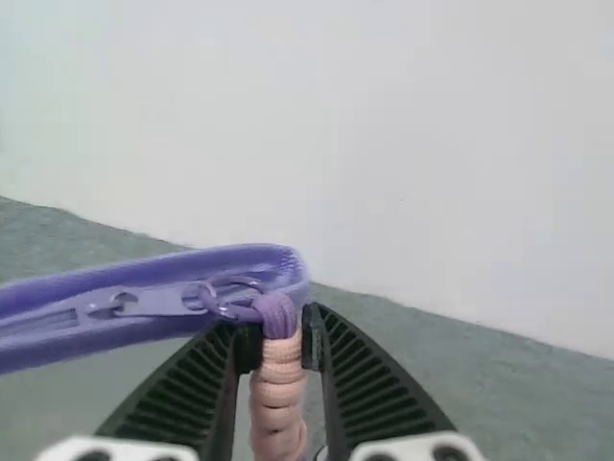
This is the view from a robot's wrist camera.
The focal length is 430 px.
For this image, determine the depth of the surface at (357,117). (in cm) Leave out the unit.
46.7
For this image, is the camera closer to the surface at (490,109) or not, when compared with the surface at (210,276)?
no
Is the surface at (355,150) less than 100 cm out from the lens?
yes
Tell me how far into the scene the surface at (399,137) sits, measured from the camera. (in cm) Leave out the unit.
47.3
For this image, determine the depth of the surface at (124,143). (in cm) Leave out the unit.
49.6
